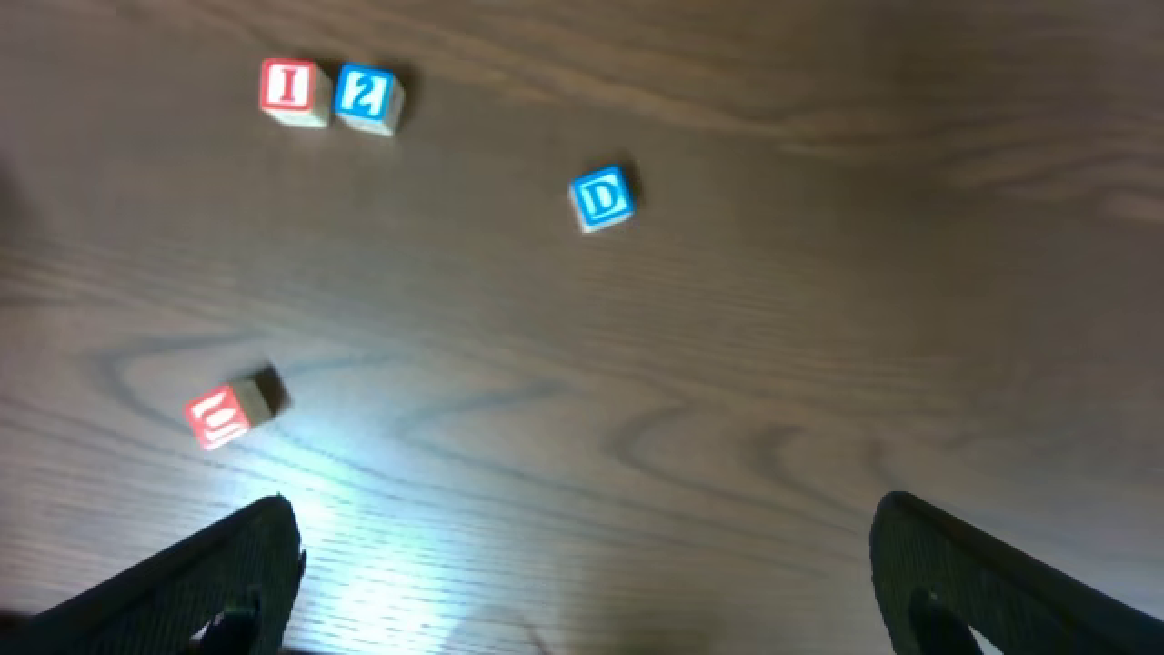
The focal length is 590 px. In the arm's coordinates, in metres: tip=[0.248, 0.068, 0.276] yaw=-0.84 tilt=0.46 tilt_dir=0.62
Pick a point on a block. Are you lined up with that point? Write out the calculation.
Block: pixel (293, 82)
Where the gripper would land: (553, 391)
Gap right in the picture ≈ -0.154 m
Gap up in the picture ≈ 0.181 m
Picture right, in the arm's axes = (cos(yaw), sin(yaw)) = (cos(-0.84), sin(-0.84)) = (0.667, -0.745)
Picture up, in the arm's axes = (-sin(yaw), cos(yaw)) = (0.745, 0.667)
Move = gap right × picture right + gap up × picture up = -0.154 × (0.667, -0.745) + 0.181 × (0.745, 0.667) = (0.032, 0.235) m
New position = tip + move = (0.248, 0.068) + (0.032, 0.235) = (0.280, 0.303) m
Length of the move = √(0.032² + 0.235²) = 0.237 m
Lined up (within 0.02 m)? 0.237 ≥ 0.02, so no
